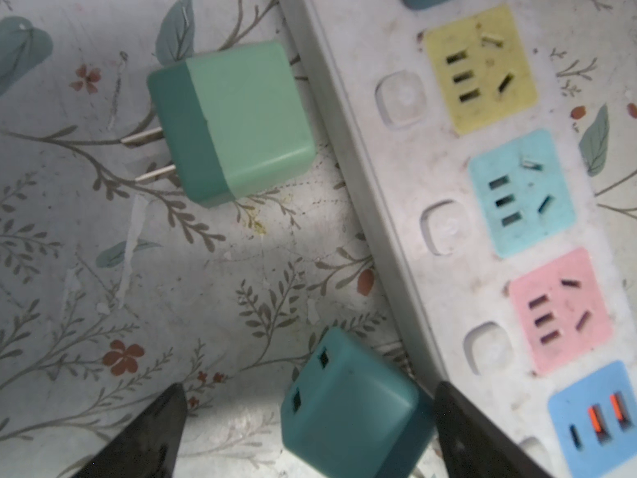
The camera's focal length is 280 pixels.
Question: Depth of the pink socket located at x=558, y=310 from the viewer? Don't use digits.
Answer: Four inches.

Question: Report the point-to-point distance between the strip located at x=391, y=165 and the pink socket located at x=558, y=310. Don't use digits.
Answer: Three inches.

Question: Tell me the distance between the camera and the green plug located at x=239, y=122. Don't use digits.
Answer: Three inches.

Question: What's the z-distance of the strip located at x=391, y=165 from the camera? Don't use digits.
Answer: Four inches.

